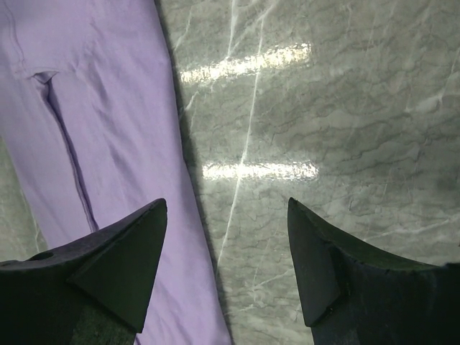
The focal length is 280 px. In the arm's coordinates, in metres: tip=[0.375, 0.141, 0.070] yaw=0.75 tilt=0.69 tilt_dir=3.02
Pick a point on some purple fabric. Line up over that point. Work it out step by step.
Purple fabric: pixel (90, 122)
Where the gripper would land: (267, 171)
Error right in the picture ~ -0.171 m
Error up in the picture ~ 0.021 m
Picture right, in the arm's axes = (cos(yaw), sin(yaw)) = (cos(0.75), sin(0.75)) = (0.732, 0.682)
Picture up, in the arm's axes = (-sin(yaw), cos(yaw)) = (-0.682, 0.732)
Move = error right * picture right + error up * picture up = -0.171 * (0.732, 0.682) + 0.021 * (-0.682, 0.732) = (-0.139, -0.101) m
Target = tip + move = (0.375, 0.141) + (-0.139, -0.101) = (0.236, 0.040) m
Distance to move = sqrt((-0.139)**2 + (-0.101)**2) = 0.172 m
Lined up before the move (within 0.02 m)? 0.172 >= 0.02, so no
